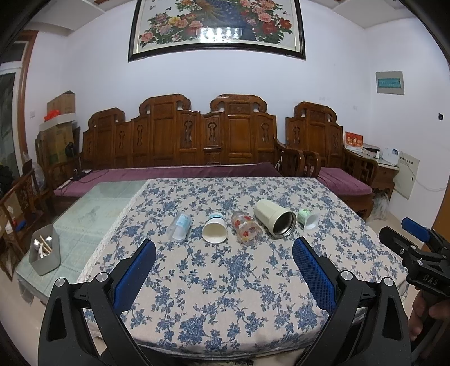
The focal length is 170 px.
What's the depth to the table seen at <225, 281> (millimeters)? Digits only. 359
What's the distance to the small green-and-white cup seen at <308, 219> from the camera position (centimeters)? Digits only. 51.3
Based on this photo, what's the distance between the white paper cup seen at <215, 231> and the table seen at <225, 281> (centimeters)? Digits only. 15.2
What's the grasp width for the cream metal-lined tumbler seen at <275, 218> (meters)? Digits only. 0.078
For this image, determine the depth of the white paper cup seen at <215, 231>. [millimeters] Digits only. 472
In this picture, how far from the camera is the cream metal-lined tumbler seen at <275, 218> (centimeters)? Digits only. 46.7
